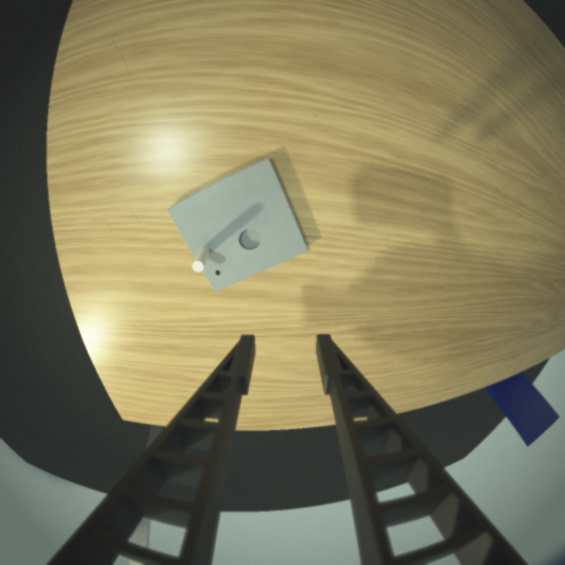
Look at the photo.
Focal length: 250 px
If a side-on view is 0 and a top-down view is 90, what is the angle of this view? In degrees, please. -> 62
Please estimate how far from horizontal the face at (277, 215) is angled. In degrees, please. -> 0
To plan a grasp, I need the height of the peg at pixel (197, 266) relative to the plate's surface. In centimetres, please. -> 3
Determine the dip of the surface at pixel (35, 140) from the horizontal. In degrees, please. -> 0
